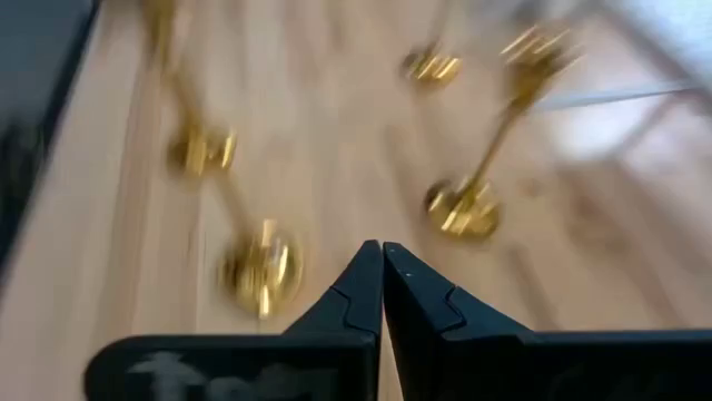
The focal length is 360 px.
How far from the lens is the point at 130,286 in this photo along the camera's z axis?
0.896ft

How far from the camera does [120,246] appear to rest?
0.955 ft

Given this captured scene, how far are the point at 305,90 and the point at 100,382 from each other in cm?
40.1

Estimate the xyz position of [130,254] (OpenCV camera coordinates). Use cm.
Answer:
(-17.9, 4.5, 28.8)

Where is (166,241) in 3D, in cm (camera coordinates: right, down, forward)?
(-15.5, 3.6, 29.6)

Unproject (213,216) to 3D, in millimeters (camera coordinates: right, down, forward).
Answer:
(-122, 16, 311)

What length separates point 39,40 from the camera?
43.8cm

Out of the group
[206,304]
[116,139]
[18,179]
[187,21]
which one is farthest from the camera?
[187,21]

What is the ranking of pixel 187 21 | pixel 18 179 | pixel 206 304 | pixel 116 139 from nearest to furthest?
pixel 206 304
pixel 18 179
pixel 116 139
pixel 187 21

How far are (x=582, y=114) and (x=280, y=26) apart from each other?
0.388 m

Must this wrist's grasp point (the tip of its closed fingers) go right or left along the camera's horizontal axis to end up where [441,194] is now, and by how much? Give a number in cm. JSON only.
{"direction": "right", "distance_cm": 6.8}

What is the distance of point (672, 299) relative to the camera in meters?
0.283

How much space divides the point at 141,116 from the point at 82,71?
0.381ft

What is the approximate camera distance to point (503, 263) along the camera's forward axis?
0.296 meters

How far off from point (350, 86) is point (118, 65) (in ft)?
0.907

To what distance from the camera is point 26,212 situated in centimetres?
30.5

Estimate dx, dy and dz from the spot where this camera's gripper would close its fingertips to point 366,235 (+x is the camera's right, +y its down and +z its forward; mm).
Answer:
(0, 13, 197)

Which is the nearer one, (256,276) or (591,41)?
(256,276)

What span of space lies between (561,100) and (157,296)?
0.454m

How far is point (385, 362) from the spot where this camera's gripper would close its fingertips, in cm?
17.1

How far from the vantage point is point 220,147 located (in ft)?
1.144

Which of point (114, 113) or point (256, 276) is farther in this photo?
point (114, 113)

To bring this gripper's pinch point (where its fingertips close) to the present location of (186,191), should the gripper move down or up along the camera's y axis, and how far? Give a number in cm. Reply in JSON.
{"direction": "up", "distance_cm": 2.5}

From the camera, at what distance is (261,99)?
397 mm

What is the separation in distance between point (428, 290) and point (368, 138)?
1.003 ft

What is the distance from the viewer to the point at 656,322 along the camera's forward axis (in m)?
0.271

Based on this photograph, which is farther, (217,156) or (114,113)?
(114,113)
